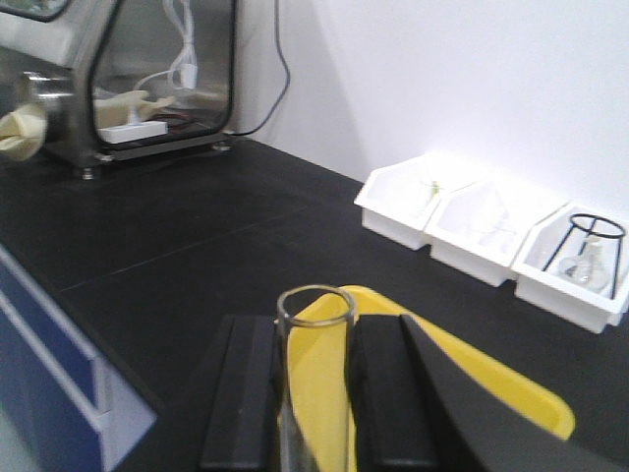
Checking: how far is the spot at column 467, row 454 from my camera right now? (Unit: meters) 0.066 m
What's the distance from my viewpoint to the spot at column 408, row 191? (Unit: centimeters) 106.0 cm
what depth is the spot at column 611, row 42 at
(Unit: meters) 0.807 m
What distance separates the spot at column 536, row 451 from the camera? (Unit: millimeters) 66 mm
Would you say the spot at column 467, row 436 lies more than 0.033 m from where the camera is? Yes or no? yes
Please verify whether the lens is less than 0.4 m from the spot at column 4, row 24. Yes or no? no
